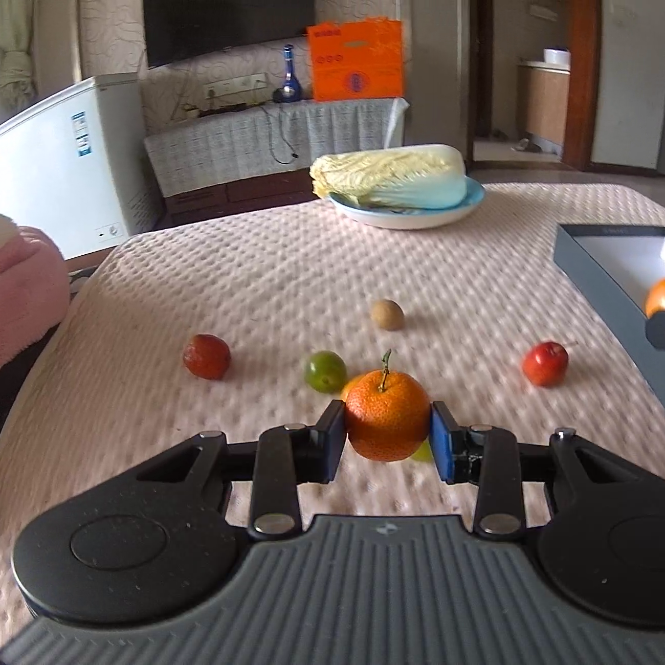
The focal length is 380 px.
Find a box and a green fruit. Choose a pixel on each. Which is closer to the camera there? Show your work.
Box: at (356, 59), depth ≈ 135.6 cm
Green fruit: at (325, 370), depth ≈ 23.6 cm
Depths: 23.6 < 135.6
Closer: green fruit
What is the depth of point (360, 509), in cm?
17.9
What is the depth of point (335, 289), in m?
0.343
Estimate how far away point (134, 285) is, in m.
0.364
